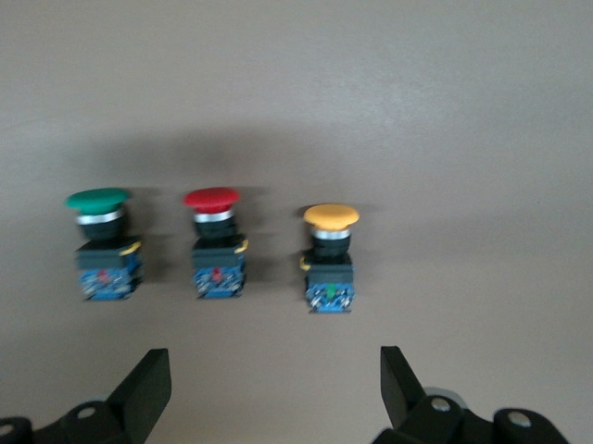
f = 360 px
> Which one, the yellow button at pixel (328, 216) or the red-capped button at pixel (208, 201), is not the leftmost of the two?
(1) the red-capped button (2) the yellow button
2
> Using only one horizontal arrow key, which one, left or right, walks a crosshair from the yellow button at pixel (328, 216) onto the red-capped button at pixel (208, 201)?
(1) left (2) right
1
